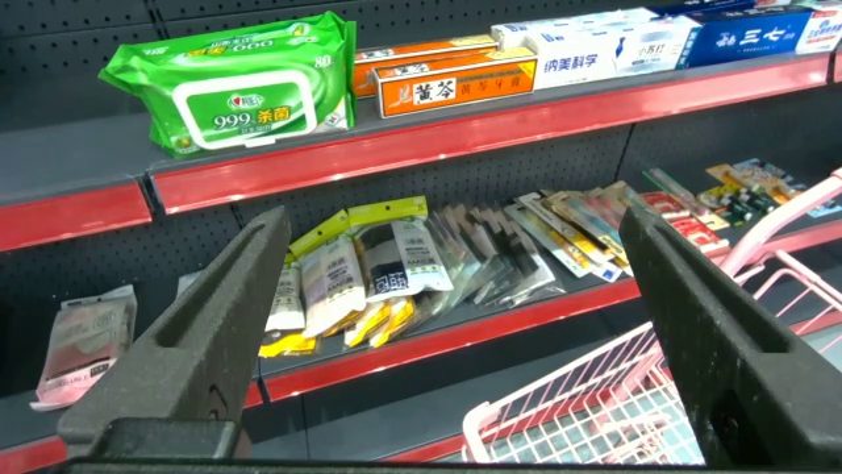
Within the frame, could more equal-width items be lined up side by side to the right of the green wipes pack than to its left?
Yes.
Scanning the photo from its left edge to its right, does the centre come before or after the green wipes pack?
After.
